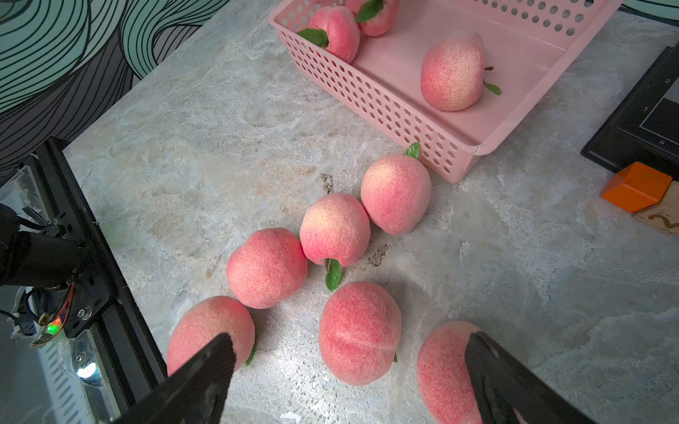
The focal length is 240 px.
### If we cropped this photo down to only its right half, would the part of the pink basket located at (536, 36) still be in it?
Yes.

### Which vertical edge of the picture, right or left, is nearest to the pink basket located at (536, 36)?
Right.

